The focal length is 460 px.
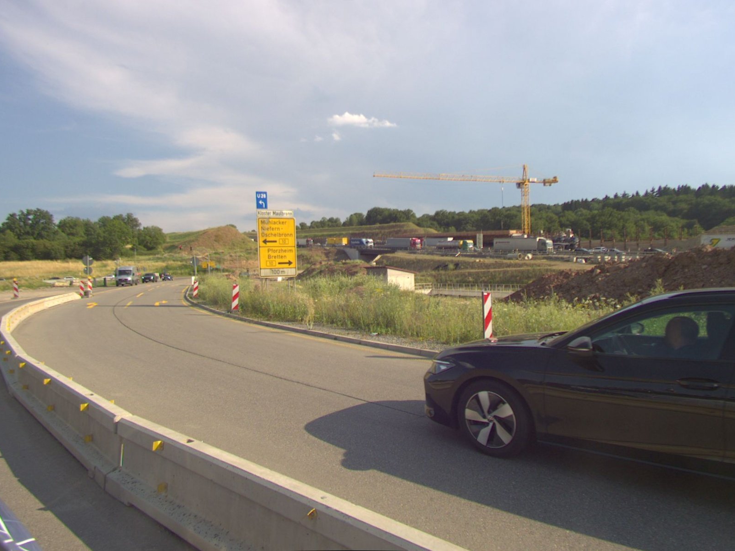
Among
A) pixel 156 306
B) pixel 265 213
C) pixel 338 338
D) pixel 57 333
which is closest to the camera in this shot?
pixel 338 338

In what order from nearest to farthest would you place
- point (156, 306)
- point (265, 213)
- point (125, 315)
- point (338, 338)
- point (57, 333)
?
point (338, 338) → point (57, 333) → point (125, 315) → point (265, 213) → point (156, 306)

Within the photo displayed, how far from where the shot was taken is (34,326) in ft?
49.4

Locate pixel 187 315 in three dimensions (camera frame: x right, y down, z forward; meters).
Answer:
(-7.81, 1.69, 19.59)

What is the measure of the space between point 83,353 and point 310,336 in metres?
5.45

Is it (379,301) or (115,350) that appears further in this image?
(379,301)

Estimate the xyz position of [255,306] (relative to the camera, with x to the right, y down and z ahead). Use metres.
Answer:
(-4.80, 1.30, 19.39)

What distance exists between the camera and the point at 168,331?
13712 mm

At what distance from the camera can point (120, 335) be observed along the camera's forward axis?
12570mm

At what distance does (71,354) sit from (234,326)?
614cm

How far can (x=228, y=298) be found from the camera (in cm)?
2254

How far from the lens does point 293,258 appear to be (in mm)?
23742

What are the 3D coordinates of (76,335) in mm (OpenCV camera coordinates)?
(-8148, 1636, 12524)

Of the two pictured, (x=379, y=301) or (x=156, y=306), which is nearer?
(x=379, y=301)

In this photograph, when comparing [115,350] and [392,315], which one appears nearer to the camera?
[115,350]

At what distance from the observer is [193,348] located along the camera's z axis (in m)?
10.4

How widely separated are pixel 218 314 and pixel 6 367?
41.0 ft

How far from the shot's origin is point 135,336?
493 inches

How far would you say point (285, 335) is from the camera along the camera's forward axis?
12.8 m

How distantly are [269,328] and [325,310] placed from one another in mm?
2632

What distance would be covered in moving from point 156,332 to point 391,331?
713 cm

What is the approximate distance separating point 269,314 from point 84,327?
6056mm

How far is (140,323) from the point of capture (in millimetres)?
16052
